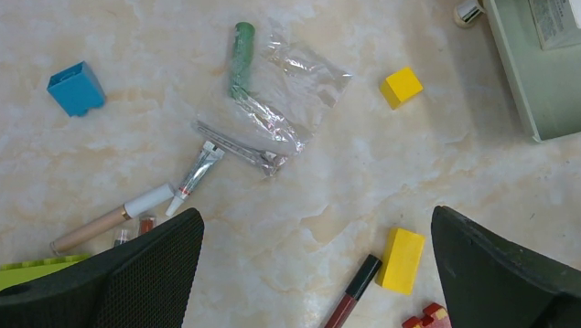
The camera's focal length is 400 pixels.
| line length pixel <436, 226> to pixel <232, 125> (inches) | 10 |
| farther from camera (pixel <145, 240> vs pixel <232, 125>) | pixel <232, 125> |
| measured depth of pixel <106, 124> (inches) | 14 |
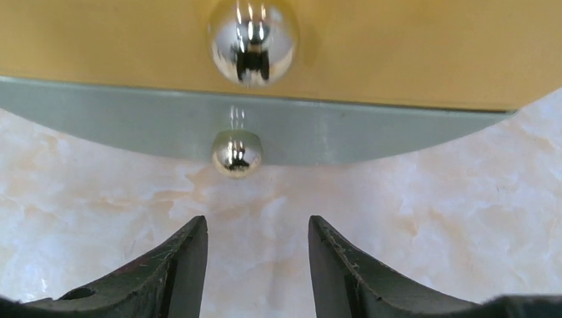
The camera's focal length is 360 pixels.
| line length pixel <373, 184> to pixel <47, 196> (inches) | 8 |
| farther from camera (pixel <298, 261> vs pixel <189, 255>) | pixel <298, 261> |
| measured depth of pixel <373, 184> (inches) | 9 |
